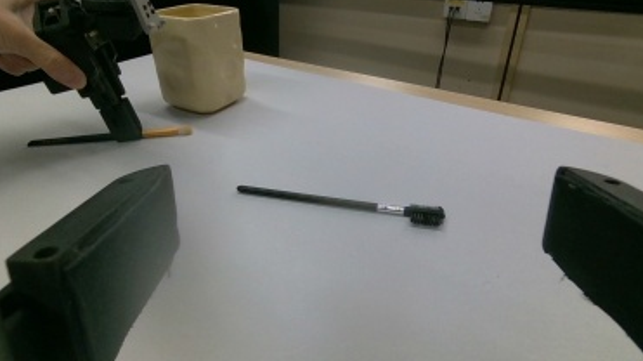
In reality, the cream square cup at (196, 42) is 10 centimetres wide.
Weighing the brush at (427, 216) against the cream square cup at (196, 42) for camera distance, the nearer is the brush.
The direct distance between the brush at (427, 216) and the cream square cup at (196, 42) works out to 29 centimetres.
